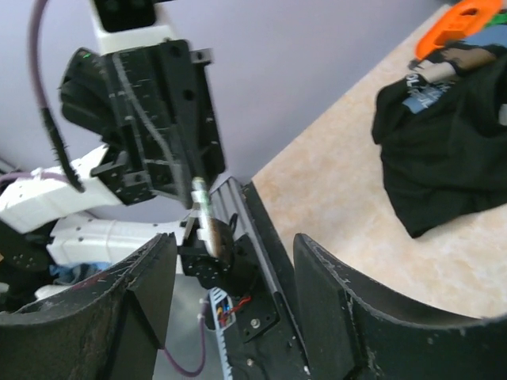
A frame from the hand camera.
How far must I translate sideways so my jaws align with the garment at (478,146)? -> The left-right offset of the garment at (478,146) with respect to the end effector is 264 millimeters right.
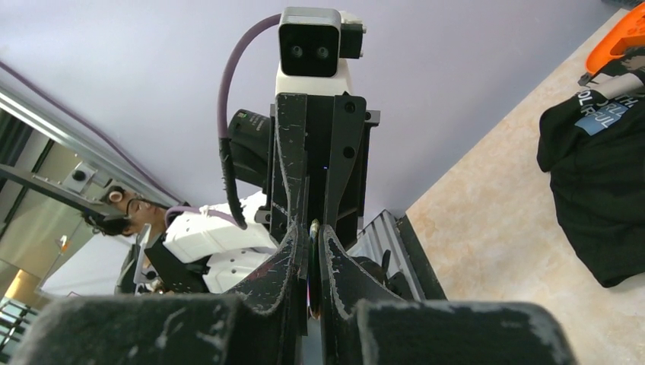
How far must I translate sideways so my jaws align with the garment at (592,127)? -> The left-right offset of the garment at (592,127) with respect to the end effector is 334 millimeters right.
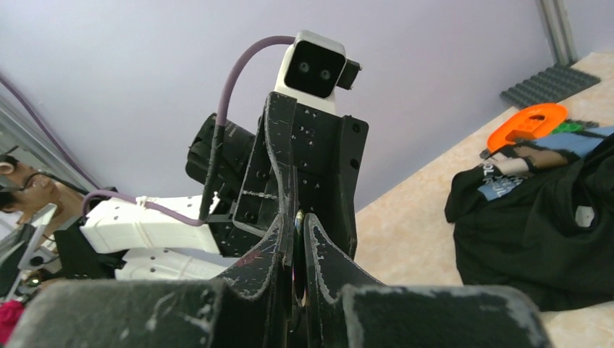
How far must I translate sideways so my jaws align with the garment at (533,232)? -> The left-right offset of the garment at (533,232) with respect to the end effector is 282 millimeters right.
